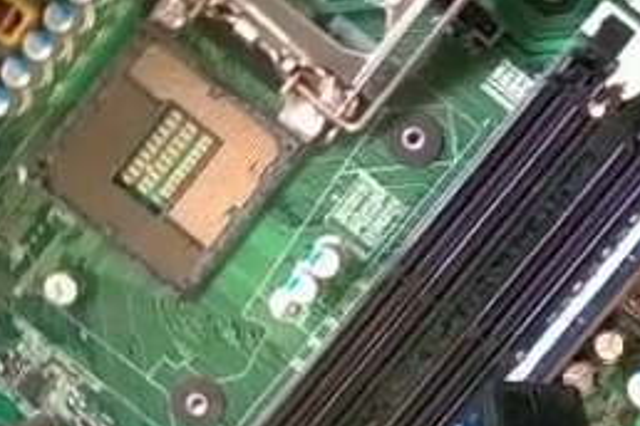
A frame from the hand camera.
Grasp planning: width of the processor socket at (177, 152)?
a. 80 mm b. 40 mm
b
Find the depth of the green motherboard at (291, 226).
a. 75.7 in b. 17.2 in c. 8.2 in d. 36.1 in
c
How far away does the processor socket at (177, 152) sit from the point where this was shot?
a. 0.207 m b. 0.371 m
a
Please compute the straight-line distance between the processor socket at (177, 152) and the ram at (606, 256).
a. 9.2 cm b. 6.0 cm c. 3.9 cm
a
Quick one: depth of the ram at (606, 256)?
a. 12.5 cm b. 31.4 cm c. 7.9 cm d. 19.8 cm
d
